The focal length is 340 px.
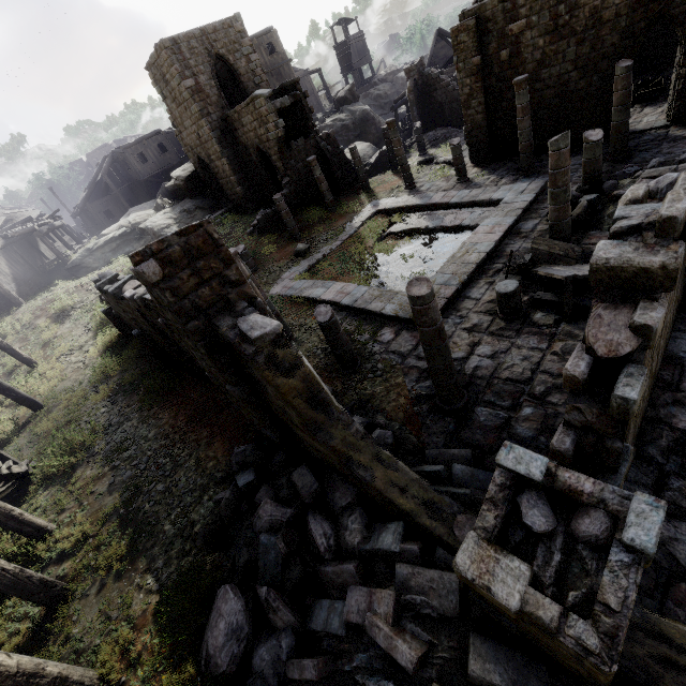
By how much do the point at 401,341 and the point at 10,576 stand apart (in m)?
10.2

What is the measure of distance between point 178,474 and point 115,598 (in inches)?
111

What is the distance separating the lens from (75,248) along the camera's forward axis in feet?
96.8

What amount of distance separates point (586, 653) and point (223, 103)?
2936 centimetres

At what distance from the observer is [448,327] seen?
10.3 meters

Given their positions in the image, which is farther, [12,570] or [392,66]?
[392,66]

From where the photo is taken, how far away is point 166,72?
72.0ft

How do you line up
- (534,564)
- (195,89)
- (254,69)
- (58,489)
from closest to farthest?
(534,564) → (58,489) → (195,89) → (254,69)

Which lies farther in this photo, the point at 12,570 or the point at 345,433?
the point at 12,570

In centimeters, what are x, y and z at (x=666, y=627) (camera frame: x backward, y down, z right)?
(-362, 300, 341)

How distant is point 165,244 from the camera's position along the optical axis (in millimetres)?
4934

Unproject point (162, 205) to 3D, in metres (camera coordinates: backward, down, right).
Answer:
(-29.34, -11.78, -15.45)

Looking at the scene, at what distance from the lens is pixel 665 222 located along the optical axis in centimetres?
366

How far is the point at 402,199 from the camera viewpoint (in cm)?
1933

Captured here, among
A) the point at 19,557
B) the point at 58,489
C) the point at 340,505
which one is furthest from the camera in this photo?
the point at 58,489

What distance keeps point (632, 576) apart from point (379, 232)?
684 inches

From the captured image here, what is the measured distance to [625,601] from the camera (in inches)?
109

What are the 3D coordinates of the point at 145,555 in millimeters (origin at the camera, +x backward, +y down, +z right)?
(-7527, 4669, -4340)

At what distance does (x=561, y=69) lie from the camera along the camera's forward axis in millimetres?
15523

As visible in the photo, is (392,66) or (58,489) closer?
(58,489)

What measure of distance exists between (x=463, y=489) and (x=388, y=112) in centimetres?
5532

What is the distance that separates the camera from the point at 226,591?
5797 mm

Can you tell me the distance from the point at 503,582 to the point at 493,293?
8.90 m
